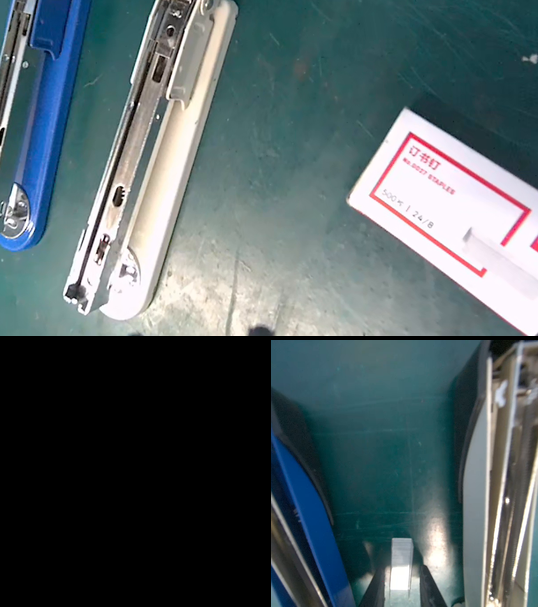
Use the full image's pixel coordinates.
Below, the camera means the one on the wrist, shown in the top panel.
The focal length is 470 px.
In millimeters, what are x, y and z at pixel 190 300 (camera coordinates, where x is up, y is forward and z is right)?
(-56, 226, -38)

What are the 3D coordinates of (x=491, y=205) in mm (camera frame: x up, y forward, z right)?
(-10, 175, 71)

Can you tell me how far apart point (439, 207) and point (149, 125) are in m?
0.113

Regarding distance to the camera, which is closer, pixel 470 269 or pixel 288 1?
pixel 470 269

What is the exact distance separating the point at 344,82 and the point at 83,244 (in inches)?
5.19

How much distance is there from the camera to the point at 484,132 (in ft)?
0.606

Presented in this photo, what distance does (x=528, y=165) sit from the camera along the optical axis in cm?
18.2

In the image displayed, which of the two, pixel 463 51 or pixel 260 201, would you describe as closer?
pixel 463 51

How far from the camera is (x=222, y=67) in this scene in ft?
0.693

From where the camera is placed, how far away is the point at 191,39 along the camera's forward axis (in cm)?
18.9

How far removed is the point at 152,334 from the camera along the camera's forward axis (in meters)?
0.233

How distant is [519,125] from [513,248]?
0.040 meters

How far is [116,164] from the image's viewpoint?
0.202 m

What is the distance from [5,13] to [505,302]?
0.273 meters

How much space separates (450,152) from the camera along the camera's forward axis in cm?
17.7

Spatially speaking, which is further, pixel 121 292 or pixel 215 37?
pixel 121 292

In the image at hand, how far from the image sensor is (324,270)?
0.206 metres
